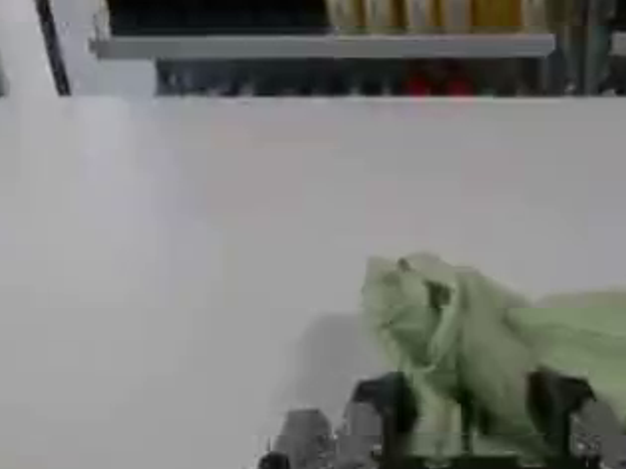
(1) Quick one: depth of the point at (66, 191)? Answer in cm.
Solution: It's 44.3 cm away.
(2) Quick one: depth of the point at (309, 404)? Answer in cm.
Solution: It's 23.8 cm away.
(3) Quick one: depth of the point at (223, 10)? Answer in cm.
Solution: It's 130.5 cm away.
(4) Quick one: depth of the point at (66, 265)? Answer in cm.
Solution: It's 35.3 cm away.
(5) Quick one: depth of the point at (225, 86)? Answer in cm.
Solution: It's 150.3 cm away.
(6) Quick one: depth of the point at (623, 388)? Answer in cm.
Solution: It's 20.8 cm away.
